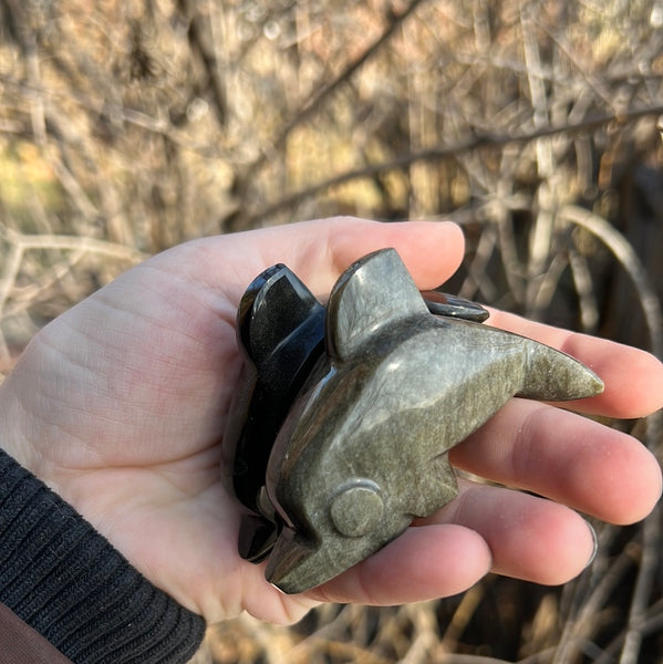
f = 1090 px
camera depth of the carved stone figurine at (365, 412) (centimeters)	22.8
